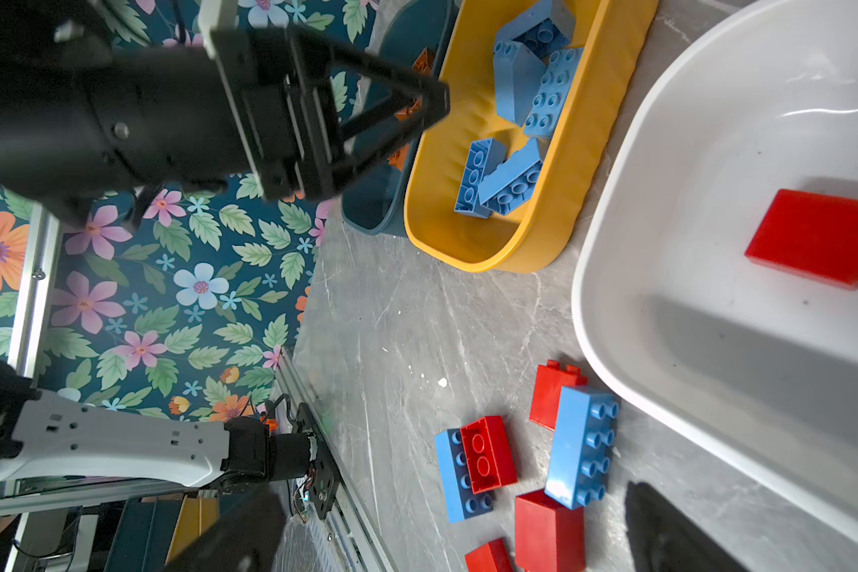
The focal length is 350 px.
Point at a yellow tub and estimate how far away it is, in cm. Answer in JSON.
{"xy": [518, 241], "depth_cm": 21.9}
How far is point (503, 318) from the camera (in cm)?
30.6
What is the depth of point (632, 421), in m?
0.214
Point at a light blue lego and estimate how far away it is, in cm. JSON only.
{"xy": [588, 408], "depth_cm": 20.7}
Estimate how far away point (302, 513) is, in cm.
53.4
